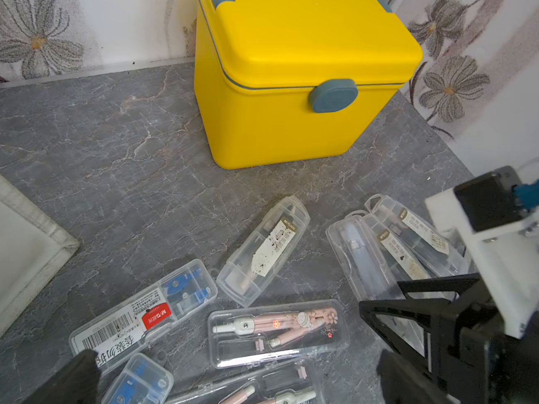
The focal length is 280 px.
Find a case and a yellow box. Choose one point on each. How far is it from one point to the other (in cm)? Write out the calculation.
Case: pixel (255, 335), depth ≈ 26.4 cm
Yellow box: pixel (305, 44), depth ≈ 23.2 cm
Offset across the image ≈ 24.5 cm
Depth offset = 26.4 - 23.2 = 3.2 cm
Total distance = sqrt(offset across the image^2 + depth offset^2) = sqrt(24.5^2 + 3.2^2) = 24.7 cm
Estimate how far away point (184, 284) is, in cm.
25.8
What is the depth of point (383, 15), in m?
0.285
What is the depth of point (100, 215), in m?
0.282
